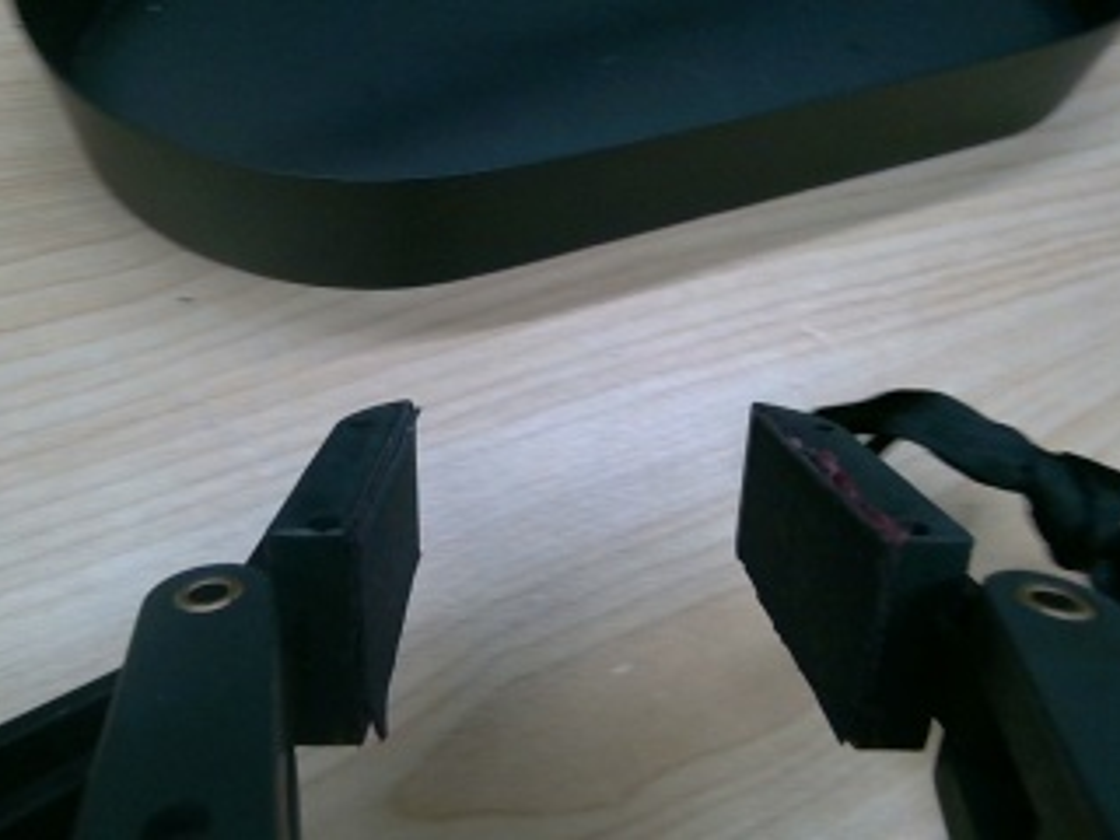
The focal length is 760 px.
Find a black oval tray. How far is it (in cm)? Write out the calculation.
Location: (376, 145)
Edges: (82, 143), (981, 143)
Span in pixels = 981 - 82 = 899 px
Physical span: about 21.5 cm
Depth = focal length * physical span / span in pixels = 760 * 21.5 / 899 = 18.2 cm
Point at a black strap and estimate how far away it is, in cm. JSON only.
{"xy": [1065, 495], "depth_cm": 10.9}
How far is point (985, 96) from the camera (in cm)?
17.9
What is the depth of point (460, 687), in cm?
12.0
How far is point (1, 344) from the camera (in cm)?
14.6
